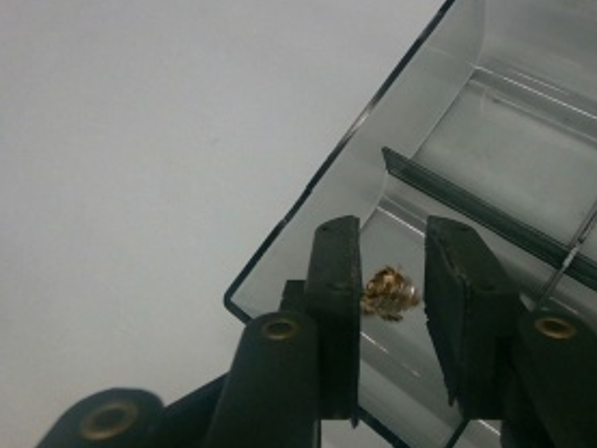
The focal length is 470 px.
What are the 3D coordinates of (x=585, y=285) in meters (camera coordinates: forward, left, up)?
(0.124, -0.081, -0.017)

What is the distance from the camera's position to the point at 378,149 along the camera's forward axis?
134 millimetres

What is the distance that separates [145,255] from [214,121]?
0.059 metres

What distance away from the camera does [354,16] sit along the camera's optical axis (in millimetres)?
190

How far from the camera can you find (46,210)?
0.686ft

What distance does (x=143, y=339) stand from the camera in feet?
0.563

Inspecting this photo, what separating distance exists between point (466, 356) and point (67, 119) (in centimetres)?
21.2

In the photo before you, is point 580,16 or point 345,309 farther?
point 580,16

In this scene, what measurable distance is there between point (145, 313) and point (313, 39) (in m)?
0.125

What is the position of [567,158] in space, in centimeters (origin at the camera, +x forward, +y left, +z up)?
(13.9, -8.5, 2.1)

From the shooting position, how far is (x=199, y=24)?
0.714 feet

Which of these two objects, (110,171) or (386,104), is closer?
(386,104)

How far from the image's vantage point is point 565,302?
125mm

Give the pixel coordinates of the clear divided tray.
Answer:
(585, 173)

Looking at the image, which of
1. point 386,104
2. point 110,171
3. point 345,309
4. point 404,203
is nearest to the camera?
point 345,309

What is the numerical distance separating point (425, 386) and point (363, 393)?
1.9cm

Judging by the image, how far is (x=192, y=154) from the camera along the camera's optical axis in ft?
0.633

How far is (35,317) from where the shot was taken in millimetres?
191
